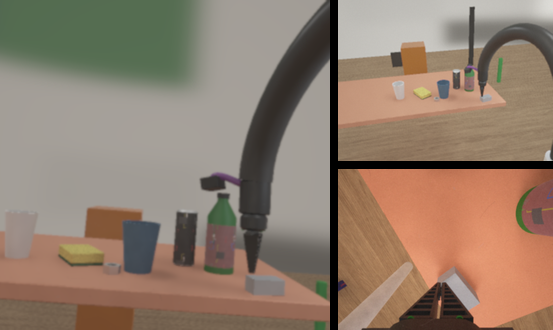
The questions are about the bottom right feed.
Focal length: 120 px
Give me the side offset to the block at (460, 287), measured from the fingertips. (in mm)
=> For the block at (460, 287): 27 millimeters right.
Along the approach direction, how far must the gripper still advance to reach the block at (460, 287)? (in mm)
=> Around 9 millimeters to go.
